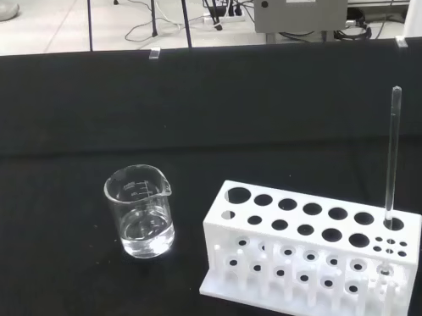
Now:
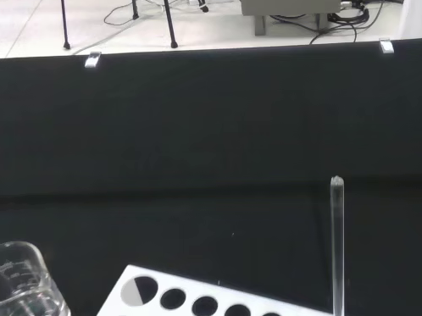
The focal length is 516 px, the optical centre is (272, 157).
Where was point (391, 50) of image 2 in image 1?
[405, 45]
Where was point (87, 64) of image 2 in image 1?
[151, 57]
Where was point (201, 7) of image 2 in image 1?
[215, 25]
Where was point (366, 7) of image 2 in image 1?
[368, 26]
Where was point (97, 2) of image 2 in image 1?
[118, 21]
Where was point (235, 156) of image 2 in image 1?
[284, 122]
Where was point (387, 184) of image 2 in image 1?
[410, 141]
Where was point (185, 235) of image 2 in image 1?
[252, 177]
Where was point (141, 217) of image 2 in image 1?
[215, 165]
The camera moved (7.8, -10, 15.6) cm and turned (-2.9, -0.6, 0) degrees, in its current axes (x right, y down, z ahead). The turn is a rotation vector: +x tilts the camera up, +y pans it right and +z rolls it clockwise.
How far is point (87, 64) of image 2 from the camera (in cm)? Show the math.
In image 1: (151, 57)
Lens distortion: small
Without the rotation = (151, 57) rotated by (2.9, 0.6, 0) degrees = (155, 30)
Shift in x = 155 - 87 = 68 px
Pixels from centre = 155 - 272 = -117 px
Depth = (focal length * move right - pixels from centre * move ahead) / shift = (516 * 7.8 - (-117) * 15.6) / 68 = (4024.8 - (-1825.2)) / 68 = 5850 / 68 = 86.0 cm
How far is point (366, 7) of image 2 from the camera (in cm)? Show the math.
In image 1: (368, 26)
Lens distortion: small
Without the rotation = (368, 26) rotated by (2.9, 0.6, 0) degrees = (375, -2)
Shift in x = 375 - 366 = 9 px, too small to triangulate
Depth by eye ~ 259.6 cm
